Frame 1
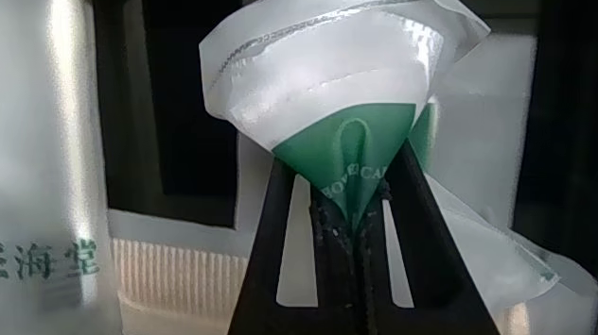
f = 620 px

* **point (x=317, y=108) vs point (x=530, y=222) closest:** point (x=317, y=108)
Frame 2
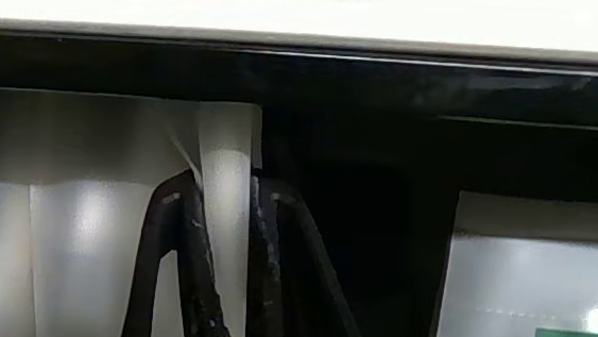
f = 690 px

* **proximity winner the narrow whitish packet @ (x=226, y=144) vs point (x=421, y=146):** narrow whitish packet @ (x=226, y=144)
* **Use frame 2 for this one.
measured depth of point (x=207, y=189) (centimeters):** 11.9
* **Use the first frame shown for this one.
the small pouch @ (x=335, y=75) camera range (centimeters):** 11.4
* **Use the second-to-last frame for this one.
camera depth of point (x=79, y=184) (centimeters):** 14.8
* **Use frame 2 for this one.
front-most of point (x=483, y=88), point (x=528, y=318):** point (x=483, y=88)
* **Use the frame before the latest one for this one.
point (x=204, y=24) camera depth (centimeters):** 14.9
